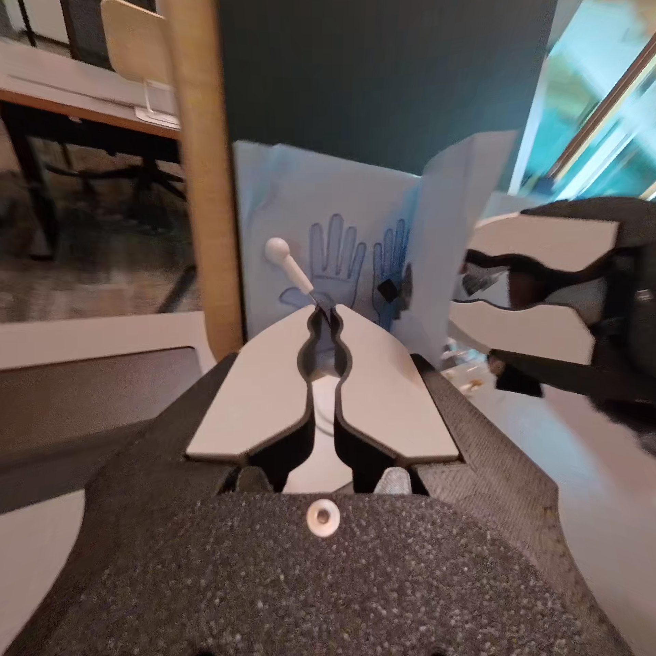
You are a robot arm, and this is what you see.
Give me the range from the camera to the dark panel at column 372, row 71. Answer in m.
about 0.127 metres
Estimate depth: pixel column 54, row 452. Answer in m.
about 0.229 metres
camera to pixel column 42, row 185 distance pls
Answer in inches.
about 48.8 inches
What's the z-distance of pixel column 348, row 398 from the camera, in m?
about 0.078 metres
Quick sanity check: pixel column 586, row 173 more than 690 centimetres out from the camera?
no
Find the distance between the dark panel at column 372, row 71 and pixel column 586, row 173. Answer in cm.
about 645.5 centimetres
